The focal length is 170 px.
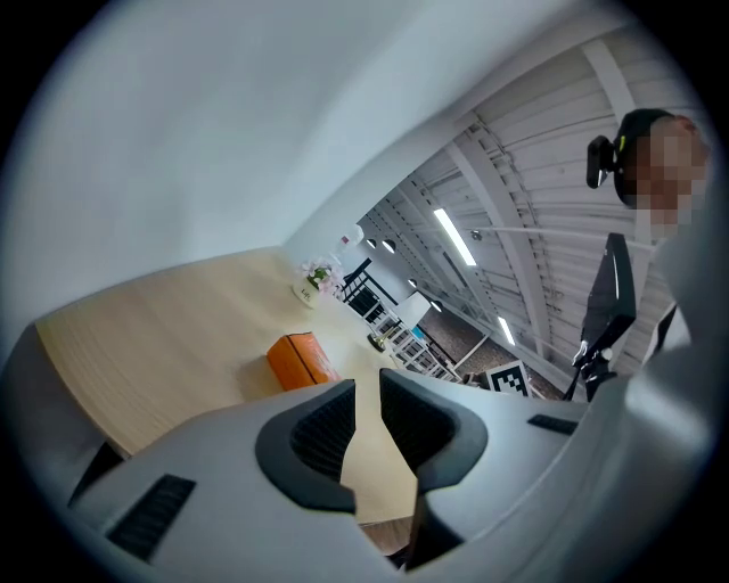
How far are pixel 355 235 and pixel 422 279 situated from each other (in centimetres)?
343.2

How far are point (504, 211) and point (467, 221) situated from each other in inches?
46.09

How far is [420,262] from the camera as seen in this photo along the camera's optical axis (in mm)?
4826

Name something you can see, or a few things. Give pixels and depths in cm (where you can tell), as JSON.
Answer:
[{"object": "white wall", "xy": [205, 137]}, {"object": "orange box", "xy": [302, 358], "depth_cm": 29.4}, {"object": "light wooden table", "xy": [160, 330]}]

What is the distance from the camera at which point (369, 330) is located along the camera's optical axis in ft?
3.60

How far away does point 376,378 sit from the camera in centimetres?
62.0

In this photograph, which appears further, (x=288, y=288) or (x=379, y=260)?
(x=379, y=260)

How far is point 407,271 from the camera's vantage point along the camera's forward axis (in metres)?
4.84

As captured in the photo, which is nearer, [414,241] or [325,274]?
[325,274]

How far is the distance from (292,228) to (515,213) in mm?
2564

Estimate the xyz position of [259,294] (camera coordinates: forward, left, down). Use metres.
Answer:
(0.448, 0.311, 0.022)

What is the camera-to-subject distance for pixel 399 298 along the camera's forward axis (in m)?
4.96

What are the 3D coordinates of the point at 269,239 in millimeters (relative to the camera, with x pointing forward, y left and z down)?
(728, 457, -221)

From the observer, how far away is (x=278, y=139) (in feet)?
0.81

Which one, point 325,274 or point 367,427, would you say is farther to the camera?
point 325,274

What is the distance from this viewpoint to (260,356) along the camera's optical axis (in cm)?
29.4

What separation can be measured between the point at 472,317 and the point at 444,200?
3333mm

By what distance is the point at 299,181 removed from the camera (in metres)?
0.50
